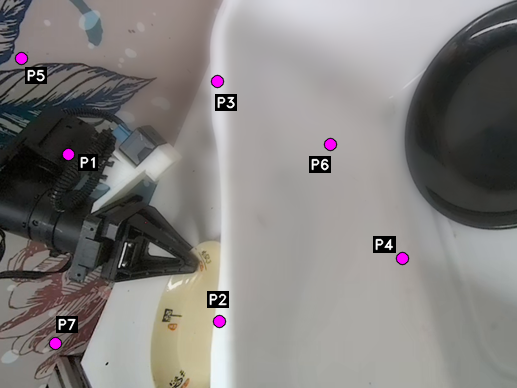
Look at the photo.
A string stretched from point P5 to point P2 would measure 55 centimeters.
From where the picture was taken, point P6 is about 30 centimeters away.
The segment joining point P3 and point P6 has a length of 8 centimeters.
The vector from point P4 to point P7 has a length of 61 centimeters.
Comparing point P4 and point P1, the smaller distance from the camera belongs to point P4.
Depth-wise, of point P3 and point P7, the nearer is point P3.
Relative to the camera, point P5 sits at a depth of 64 centimeters.
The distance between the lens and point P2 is 20 centimeters.
